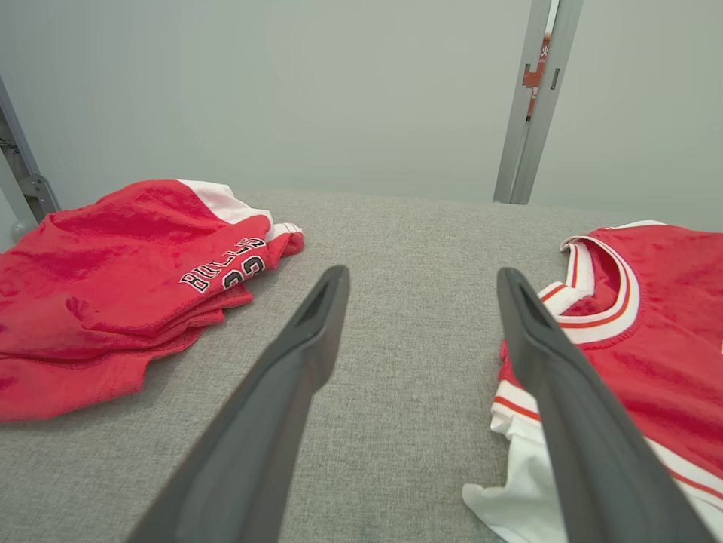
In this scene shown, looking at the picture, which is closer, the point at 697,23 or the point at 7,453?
the point at 7,453

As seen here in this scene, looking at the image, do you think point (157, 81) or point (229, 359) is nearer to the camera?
point (229, 359)

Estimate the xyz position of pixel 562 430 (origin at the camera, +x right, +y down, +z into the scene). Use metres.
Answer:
(0.036, 0.029, 0.062)

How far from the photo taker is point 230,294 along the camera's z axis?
0.882ft

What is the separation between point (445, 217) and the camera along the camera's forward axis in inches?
15.50

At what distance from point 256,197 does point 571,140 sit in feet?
1.894

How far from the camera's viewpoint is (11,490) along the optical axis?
7.27 inches

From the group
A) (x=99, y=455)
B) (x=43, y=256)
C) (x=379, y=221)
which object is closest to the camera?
(x=99, y=455)

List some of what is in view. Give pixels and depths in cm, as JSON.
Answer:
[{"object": "metal post", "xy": [545, 108], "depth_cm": 62.1}]

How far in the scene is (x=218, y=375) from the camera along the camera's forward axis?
0.230 meters

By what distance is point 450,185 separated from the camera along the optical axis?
727 mm

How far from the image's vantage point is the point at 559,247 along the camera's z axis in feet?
1.076

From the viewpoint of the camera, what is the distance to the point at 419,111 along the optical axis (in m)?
0.656

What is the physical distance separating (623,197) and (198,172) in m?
0.877

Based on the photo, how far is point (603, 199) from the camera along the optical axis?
0.697 metres

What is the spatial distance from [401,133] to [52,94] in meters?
0.669

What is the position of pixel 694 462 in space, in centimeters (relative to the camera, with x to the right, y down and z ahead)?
(15.9, 9.3, 15.5)

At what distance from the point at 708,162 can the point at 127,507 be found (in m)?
0.961
